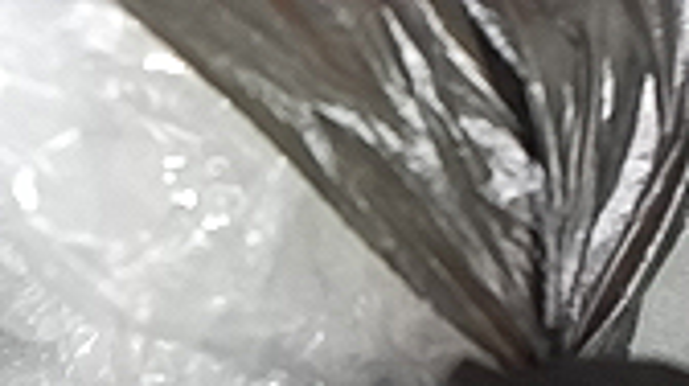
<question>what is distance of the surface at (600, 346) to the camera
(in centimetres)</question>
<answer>The surface at (600, 346) sits about 12.9 centimetres away.</answer>
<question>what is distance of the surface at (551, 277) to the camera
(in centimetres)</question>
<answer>The surface at (551, 277) sits about 12.8 centimetres away.</answer>
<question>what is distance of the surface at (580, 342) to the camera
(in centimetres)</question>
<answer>The surface at (580, 342) sits about 12.7 centimetres away.</answer>
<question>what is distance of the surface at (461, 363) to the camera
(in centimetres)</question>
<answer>The surface at (461, 363) sits about 12.0 centimetres away.</answer>
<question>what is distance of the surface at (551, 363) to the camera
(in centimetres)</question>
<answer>The surface at (551, 363) sits about 10.3 centimetres away.</answer>
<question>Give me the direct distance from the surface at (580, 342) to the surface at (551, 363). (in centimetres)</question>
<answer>Around 3.4 centimetres.</answer>
